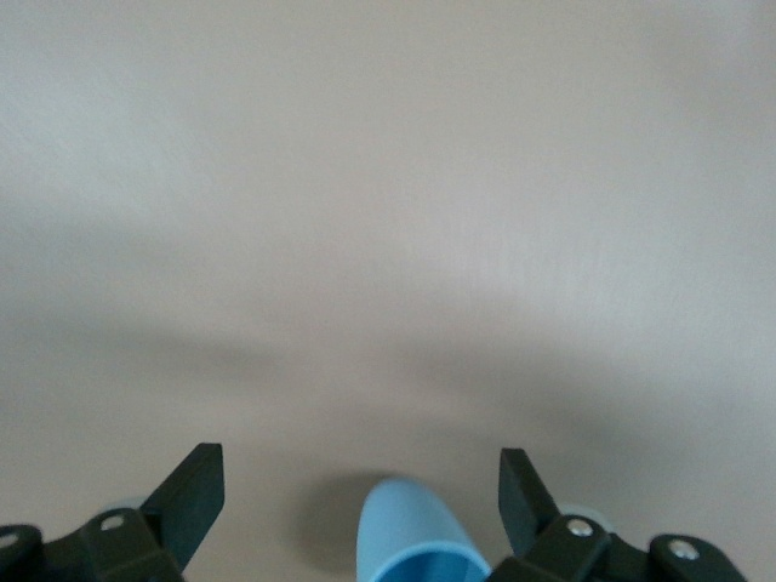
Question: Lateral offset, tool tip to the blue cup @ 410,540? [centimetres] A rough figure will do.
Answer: 2 cm right.

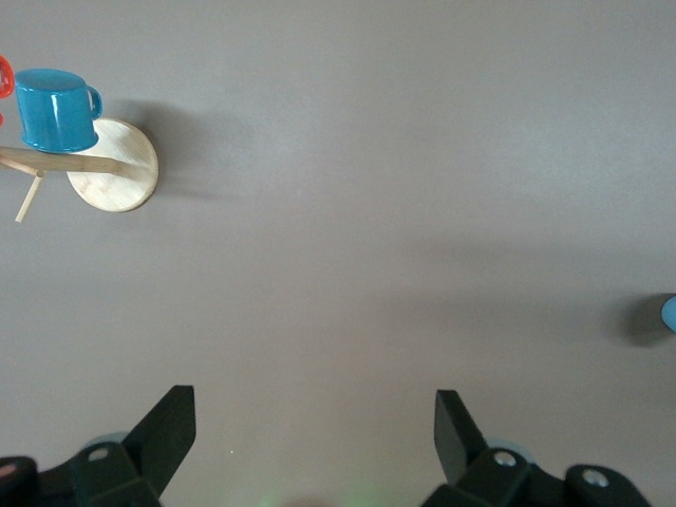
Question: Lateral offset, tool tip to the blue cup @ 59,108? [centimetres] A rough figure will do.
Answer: 29 cm left.

